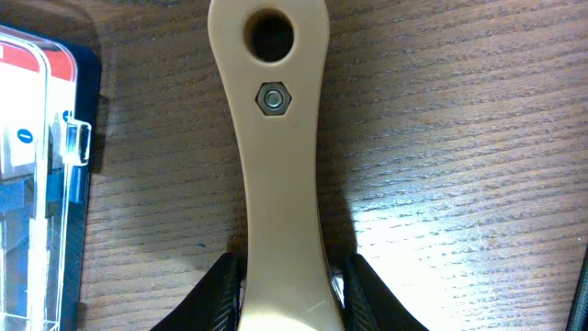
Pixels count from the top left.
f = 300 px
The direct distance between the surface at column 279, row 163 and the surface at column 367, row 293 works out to four centimetres.
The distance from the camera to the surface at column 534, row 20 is seven centimetres.
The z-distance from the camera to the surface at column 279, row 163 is seven centimetres.
